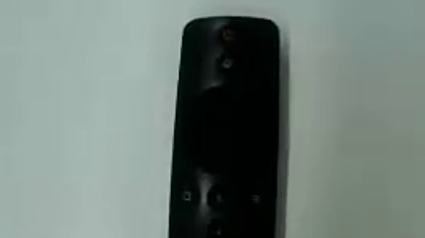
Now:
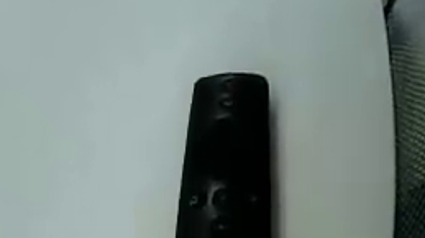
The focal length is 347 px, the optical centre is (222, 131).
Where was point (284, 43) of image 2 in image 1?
out of view
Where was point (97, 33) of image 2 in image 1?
out of view
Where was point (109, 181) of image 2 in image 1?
[382, 223]
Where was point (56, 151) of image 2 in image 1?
[298, 198]
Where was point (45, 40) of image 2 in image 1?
[172, 3]
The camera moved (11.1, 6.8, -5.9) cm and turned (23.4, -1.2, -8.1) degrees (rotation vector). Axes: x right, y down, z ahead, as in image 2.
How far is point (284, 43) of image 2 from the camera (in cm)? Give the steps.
Same point in image 1: out of view, so can't triangulate
Estimated depth: about 20.3 cm
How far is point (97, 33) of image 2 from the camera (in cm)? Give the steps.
Same point in image 1: out of view, so can't triangulate
Estimated depth: about 21.6 cm
